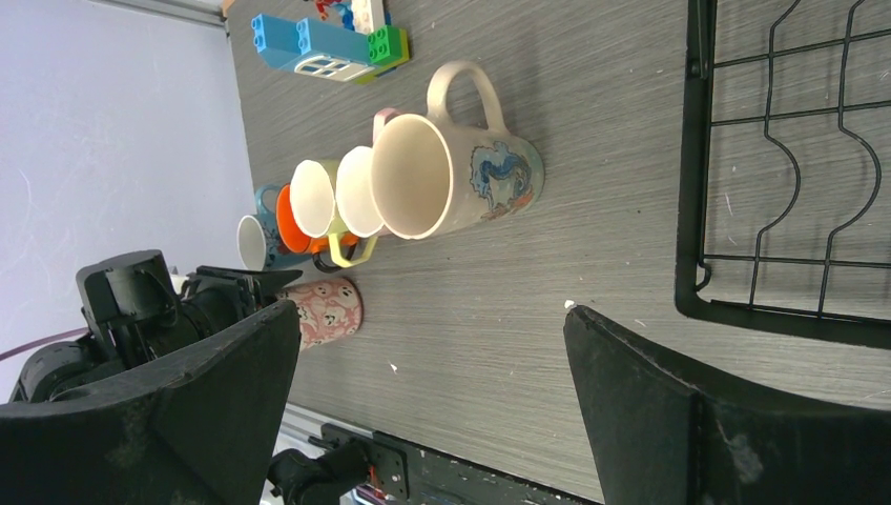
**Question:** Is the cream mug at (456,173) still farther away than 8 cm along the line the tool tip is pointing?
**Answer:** Yes

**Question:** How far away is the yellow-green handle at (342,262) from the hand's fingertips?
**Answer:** 35.3 cm

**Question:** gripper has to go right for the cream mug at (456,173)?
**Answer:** Yes

